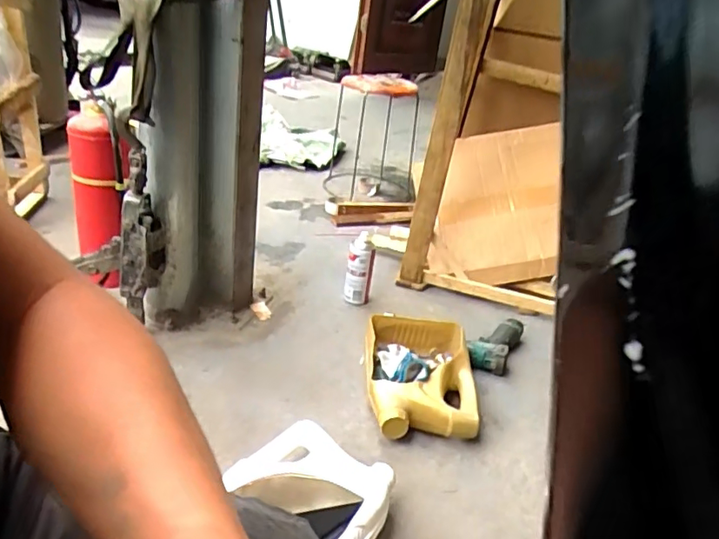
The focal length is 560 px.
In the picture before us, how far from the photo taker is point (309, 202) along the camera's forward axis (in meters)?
1.964

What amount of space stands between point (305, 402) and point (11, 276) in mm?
866

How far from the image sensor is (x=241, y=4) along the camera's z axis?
101.4cm

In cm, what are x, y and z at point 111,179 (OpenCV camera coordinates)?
(-53.9, -19.6, 121.8)

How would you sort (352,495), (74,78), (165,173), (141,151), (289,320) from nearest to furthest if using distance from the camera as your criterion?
(352,495), (141,151), (165,173), (289,320), (74,78)

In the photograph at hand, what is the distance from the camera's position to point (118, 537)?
233 mm

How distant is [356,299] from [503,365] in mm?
402

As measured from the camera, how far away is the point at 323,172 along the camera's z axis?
2319 millimetres

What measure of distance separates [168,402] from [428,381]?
81.4cm

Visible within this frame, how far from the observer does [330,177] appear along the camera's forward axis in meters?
2.284

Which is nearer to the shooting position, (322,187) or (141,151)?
(141,151)

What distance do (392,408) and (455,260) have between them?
62.1 centimetres

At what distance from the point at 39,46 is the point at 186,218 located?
4.805 ft

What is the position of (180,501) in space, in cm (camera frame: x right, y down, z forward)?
(-7.3, 9.4, 22.7)

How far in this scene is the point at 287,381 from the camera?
1.149 metres

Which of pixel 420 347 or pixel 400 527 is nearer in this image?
pixel 400 527

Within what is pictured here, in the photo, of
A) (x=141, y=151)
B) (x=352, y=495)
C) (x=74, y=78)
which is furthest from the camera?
(x=74, y=78)

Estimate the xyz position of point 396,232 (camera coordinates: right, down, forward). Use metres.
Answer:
(0.107, -0.108, 1.635)

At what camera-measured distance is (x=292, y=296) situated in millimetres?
1394

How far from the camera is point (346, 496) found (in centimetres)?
81.1

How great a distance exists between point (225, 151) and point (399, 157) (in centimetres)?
145.5

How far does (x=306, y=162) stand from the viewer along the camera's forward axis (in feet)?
7.376
